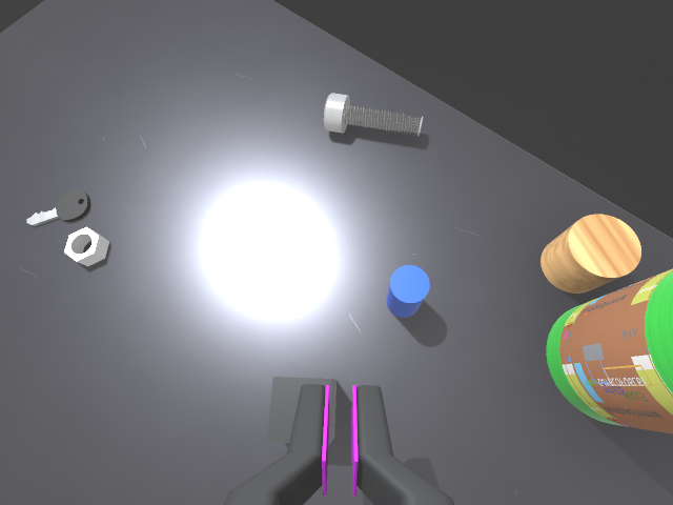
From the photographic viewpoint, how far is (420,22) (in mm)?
1497

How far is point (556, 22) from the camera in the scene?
144.2 cm

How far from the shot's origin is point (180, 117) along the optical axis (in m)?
0.267

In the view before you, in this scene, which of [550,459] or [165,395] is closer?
[550,459]

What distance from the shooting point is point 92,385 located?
0.210 meters

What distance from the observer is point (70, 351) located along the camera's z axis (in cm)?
21.8

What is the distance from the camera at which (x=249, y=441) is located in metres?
0.195

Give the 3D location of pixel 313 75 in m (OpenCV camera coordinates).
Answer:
(-0.016, -0.125, 0.270)

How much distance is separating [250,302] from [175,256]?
0.057 metres

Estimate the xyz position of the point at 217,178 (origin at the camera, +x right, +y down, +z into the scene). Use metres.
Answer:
(-0.077, -0.048, 0.248)

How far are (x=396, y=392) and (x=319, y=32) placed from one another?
0.254 m

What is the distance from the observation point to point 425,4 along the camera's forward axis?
1.525 m

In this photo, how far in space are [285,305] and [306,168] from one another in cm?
8.9

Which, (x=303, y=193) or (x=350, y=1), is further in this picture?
(x=350, y=1)

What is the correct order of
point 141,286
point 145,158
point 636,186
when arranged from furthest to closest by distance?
point 636,186 > point 145,158 > point 141,286

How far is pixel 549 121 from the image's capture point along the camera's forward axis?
4.278ft

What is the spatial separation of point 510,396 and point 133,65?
1.093 feet
